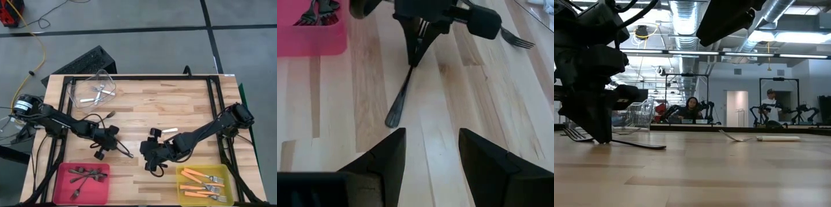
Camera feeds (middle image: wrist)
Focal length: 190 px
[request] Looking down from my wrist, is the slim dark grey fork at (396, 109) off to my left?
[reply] Yes
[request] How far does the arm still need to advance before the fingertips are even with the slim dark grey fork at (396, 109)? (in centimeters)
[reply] 15.1
